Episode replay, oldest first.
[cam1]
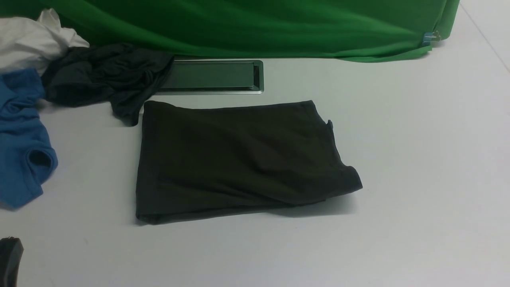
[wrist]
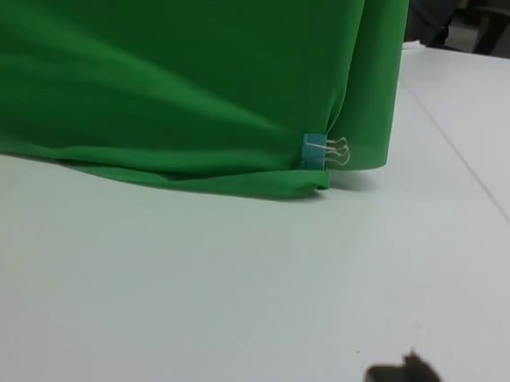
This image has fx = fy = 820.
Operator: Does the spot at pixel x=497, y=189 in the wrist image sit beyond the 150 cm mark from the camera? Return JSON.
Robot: {"estimate": false}
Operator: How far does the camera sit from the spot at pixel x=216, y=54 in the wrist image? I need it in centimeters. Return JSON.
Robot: {"estimate_cm": 64.8}
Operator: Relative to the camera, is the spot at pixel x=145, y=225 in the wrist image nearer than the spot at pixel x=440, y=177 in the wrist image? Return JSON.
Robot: {"estimate": true}
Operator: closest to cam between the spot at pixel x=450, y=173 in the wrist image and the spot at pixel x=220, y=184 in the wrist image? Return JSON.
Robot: {"estimate": "spot at pixel x=220, y=184 in the wrist image"}
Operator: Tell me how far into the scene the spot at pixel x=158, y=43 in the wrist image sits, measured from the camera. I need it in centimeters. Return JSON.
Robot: {"estimate_cm": 64.2}
